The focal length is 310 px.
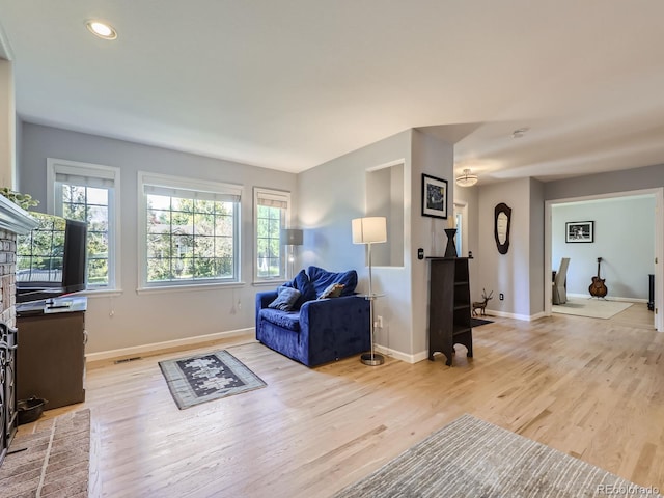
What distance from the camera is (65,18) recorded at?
173 centimetres

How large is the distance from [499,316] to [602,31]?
4.80 m

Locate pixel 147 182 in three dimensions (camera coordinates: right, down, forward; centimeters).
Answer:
(-226, -82, 376)

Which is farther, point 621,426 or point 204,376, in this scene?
point 204,376

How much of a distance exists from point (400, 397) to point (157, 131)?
11.8 ft

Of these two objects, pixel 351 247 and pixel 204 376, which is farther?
pixel 351 247

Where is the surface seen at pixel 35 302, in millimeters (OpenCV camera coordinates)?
(-2641, 476, 2727)

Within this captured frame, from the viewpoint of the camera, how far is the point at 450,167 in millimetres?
3717

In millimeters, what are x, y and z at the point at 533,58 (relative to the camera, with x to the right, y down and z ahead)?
(1364, -1286, 2066)

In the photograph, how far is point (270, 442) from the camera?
191 cm

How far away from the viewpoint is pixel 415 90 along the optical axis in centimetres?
249

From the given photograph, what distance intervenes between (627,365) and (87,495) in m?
4.55

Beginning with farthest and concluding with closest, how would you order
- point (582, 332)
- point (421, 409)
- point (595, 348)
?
point (582, 332), point (595, 348), point (421, 409)

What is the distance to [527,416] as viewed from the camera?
2189 mm

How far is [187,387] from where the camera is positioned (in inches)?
105

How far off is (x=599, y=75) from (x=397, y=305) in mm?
2552

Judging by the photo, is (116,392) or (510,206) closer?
(116,392)

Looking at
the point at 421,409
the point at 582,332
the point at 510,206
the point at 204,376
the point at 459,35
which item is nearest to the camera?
the point at 459,35

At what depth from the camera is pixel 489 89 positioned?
2480mm

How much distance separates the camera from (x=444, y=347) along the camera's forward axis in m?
3.22

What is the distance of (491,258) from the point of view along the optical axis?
5.85 meters

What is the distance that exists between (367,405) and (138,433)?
1.59 metres

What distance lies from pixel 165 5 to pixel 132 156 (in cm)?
253
